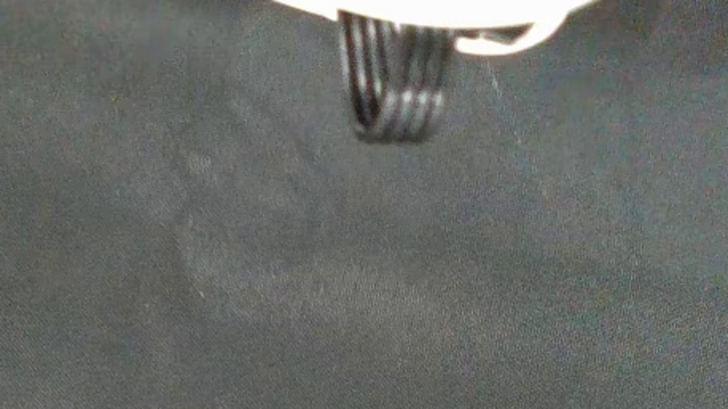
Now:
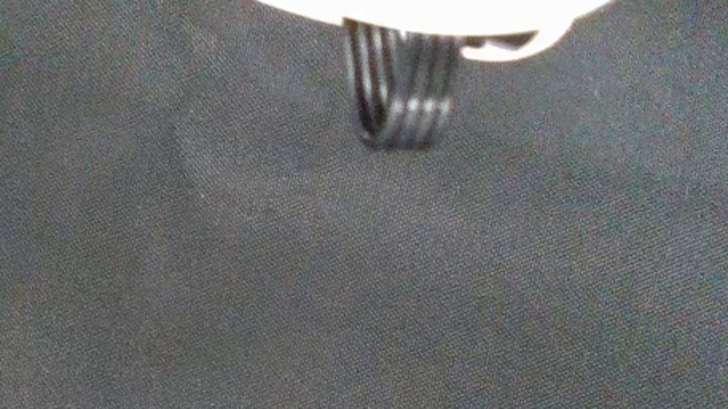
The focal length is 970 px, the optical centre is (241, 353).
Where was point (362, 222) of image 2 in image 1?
[343, 311]
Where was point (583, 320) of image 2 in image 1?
[545, 393]
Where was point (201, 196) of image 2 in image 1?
[200, 294]
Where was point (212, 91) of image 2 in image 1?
[208, 203]
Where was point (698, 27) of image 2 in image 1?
[631, 134]
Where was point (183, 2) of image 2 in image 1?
[181, 129]
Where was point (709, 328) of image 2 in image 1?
[659, 397]
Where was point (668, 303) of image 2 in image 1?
[620, 375]
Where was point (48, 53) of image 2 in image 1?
[65, 176]
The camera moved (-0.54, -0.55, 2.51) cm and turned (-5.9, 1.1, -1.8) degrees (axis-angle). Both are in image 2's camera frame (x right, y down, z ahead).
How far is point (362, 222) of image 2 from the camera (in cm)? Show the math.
Match in image 1: (343, 311)
Lens distortion: small
Without the rotation = (343, 311) rotated by (5.9, -1.1, 1.8) degrees = (328, 213)
Disparity in x = 328 - 362 = -34 px
Pixels from centre = 328 - 241 = 87 px
Depth = (focal length * move right - pixels from centre * move ahead) / disparity = (970 * (-0.54) - 87 * 2.51) / (-34) = (-523.8 - 218.37) / (-34) = -742.17 / (-34) = 21.8 cm
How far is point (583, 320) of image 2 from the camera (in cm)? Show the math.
Match in image 1: (545, 393)
Lens distortion: small
Without the rotation = (545, 393) rotated by (5.9, -1.1, 1.8) degrees = (525, 302)
Disparity in x = 525 - 583 = -58 px
Pixels from centre = 525 - 241 = 284 px
Depth = (focal length * move right - pixels from centre * move ahead) / disparity = (970 * (-0.54) - 284 * 2.51) / (-58) = (-523.8 - 712.84) / (-58) = -1236.64 / (-58) = 21.3 cm
